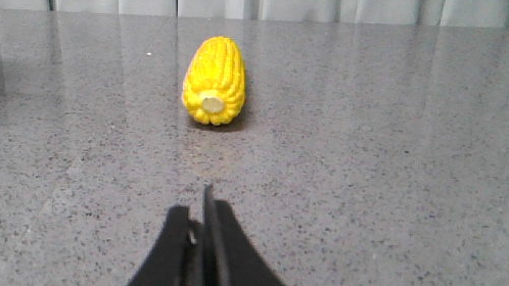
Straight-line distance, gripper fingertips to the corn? Distance from the claw tips to the corn is estimated at 27.8 centimeters.
